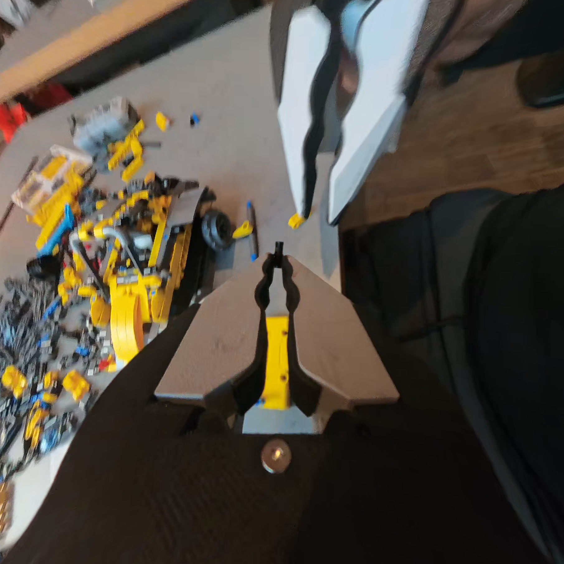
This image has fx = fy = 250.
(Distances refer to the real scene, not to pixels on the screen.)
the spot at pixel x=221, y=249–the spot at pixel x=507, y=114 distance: 49.8 in
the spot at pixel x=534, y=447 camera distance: 6.8 in
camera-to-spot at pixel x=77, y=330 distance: 10.8 in
